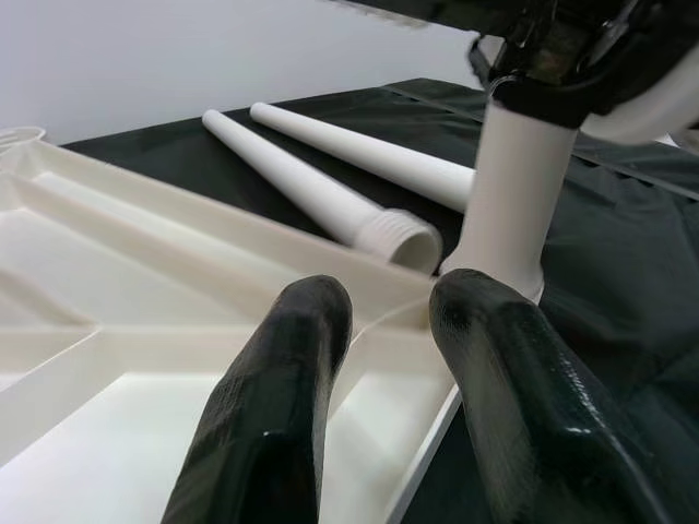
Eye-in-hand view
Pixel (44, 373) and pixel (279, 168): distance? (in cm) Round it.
26
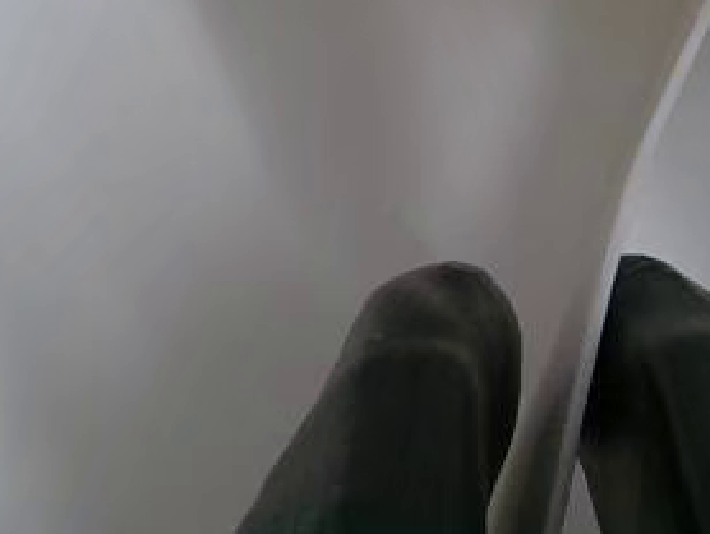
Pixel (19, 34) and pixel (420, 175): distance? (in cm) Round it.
8
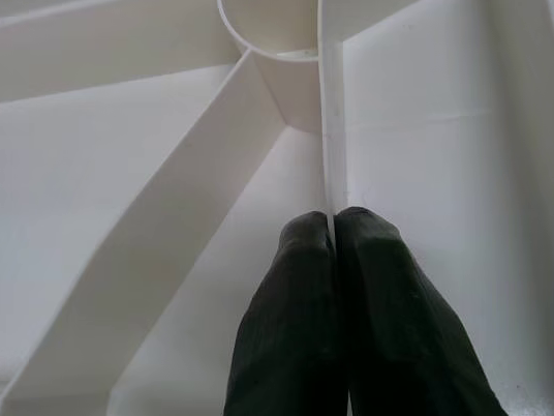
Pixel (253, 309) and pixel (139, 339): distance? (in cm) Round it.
8
